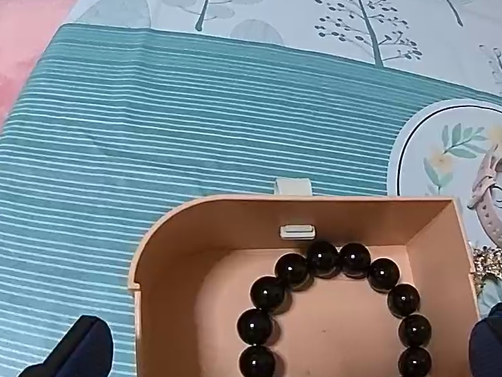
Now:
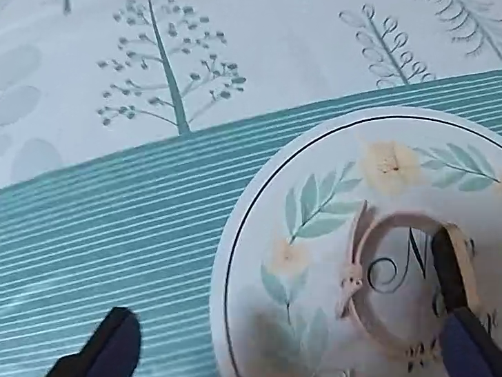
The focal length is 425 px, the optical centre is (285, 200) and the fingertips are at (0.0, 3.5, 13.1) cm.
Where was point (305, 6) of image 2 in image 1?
[458, 31]
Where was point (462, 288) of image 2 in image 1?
out of view
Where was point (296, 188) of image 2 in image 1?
[449, 126]
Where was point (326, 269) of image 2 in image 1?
[464, 177]
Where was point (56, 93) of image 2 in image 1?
[278, 1]
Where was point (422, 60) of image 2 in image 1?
out of view
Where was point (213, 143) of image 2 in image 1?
[397, 79]
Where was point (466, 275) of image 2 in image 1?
out of view
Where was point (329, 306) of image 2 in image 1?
[464, 198]
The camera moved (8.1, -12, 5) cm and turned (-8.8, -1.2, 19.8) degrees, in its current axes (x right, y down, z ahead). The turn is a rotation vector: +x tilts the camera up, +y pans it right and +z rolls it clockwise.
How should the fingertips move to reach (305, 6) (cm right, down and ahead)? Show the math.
In image 1: (458, 31)
Lens distortion: too large to triangulate
Estimated depth ≈ 25.6 cm
Right of the camera ≈ 1.3 cm
Down from the camera ≈ -12.6 cm
From the fingertips = (right, down, depth) - fingertips = (1.3, -12.6, 25.6) - (0.0, 3.5, 13.1) = (1.3, -16.1, 12.5) cm
Between the fingers? no
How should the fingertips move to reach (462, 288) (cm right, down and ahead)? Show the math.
In image 1: out of view, so can't triangulate
Estimated depth ≈ 16.6 cm
Right of the camera ≈ 7.5 cm
Down from the camera ≈ 3.7 cm
From the fingertips = (right, down, depth) - fingertips = (7.5, 3.7, 16.6) - (0.0, 3.5, 13.1) = (7.5, 0.2, 3.5) cm
Between the fingers? no
